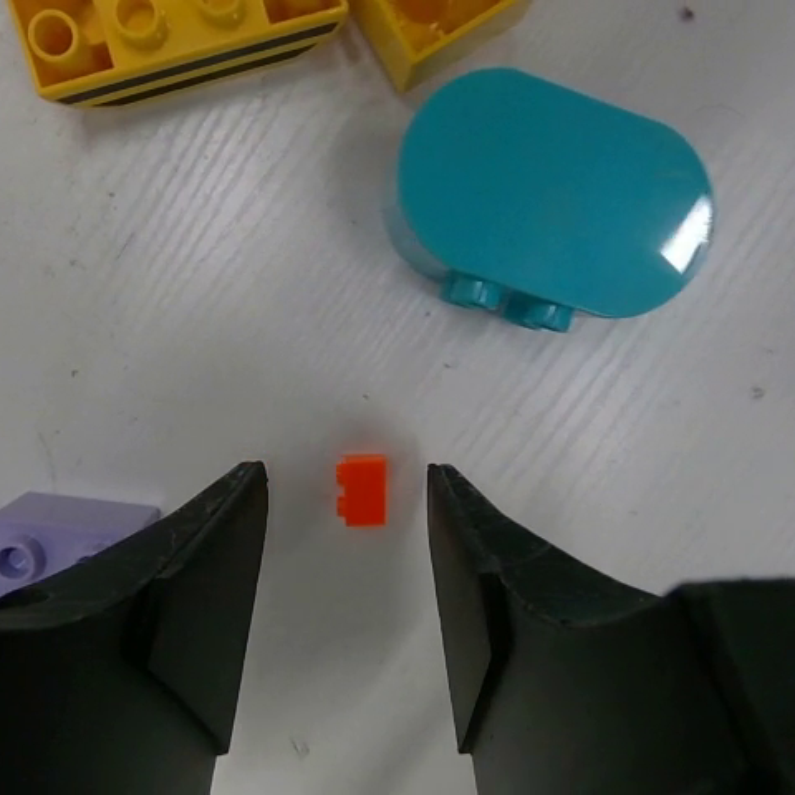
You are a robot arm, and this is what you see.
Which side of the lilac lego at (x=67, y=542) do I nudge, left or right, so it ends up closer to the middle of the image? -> left
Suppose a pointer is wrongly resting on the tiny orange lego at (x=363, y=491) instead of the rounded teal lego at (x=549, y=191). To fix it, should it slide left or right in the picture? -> right
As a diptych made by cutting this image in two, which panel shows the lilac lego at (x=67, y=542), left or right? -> left
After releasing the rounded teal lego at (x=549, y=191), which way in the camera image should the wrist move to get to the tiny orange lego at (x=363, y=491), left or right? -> left
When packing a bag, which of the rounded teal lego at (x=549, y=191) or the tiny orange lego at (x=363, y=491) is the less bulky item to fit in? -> the tiny orange lego
